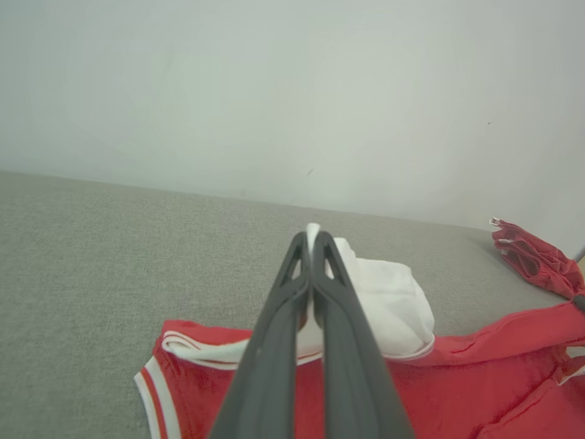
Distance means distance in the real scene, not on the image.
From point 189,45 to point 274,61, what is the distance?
0.133m

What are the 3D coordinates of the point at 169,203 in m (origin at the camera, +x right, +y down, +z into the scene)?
(-0.150, -0.020, 0.369)

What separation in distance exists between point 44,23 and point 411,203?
75.7cm

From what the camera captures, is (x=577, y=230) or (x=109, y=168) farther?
(x=577, y=230)

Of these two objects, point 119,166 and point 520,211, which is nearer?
point 119,166

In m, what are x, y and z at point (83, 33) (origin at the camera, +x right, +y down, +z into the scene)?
(-0.289, -0.257, 0.417)

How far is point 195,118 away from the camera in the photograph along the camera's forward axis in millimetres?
515

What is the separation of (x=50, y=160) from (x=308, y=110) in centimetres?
44.0

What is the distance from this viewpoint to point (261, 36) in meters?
0.474

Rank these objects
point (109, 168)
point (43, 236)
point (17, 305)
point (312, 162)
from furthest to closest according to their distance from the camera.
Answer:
point (312, 162), point (109, 168), point (43, 236), point (17, 305)

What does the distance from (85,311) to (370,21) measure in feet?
1.859

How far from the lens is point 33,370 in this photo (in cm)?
17.1

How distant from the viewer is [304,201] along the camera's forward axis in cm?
66.0

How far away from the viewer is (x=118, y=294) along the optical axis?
0.232m

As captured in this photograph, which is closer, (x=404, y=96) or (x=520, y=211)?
(x=404, y=96)

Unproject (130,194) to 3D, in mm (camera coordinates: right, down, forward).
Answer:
(-195, -30, 365)

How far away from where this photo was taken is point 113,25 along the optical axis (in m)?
0.421

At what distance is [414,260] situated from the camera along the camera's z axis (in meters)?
0.424

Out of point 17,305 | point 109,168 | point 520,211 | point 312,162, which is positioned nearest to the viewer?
point 17,305

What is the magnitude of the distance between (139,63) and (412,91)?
19.12 inches

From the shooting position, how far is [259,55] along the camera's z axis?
19.23 inches

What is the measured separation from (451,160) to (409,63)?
27.1 centimetres

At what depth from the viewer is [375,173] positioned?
0.666 metres
